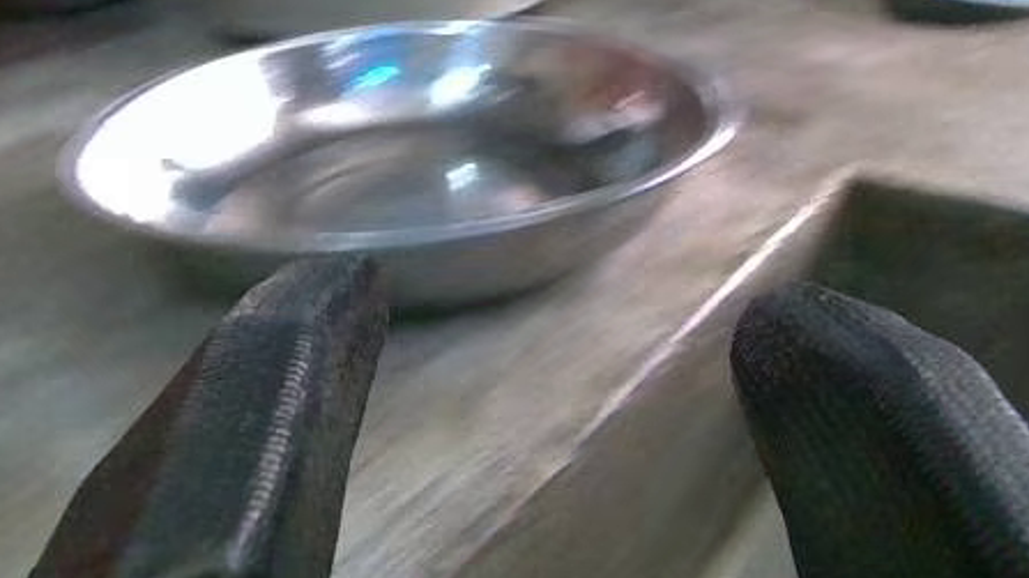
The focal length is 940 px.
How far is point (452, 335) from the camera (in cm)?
19.7
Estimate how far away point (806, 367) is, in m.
0.086
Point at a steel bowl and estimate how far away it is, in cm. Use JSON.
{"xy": [475, 155], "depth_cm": 27.9}
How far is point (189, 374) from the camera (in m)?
0.072
